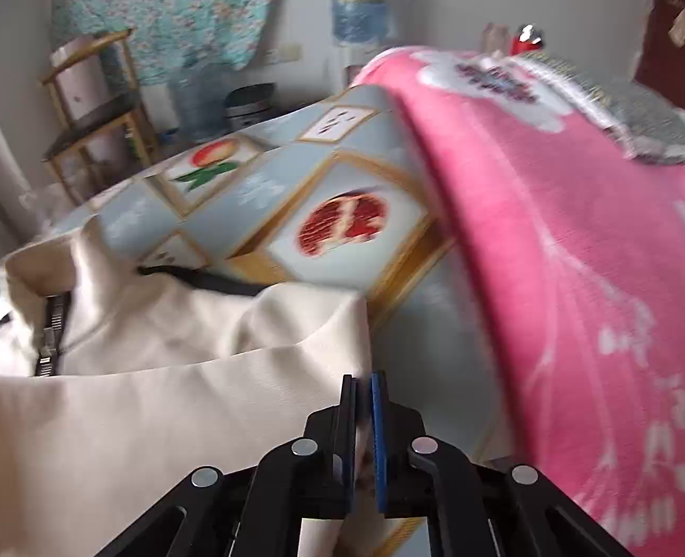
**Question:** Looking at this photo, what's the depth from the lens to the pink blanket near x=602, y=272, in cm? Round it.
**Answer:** 15

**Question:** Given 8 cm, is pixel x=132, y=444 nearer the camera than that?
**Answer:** no

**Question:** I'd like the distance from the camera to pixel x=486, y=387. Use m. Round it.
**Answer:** 0.13

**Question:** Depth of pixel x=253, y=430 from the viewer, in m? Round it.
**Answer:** 0.13

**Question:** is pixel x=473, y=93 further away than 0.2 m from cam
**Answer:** yes

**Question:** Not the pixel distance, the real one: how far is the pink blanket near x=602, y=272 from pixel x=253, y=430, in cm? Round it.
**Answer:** 21

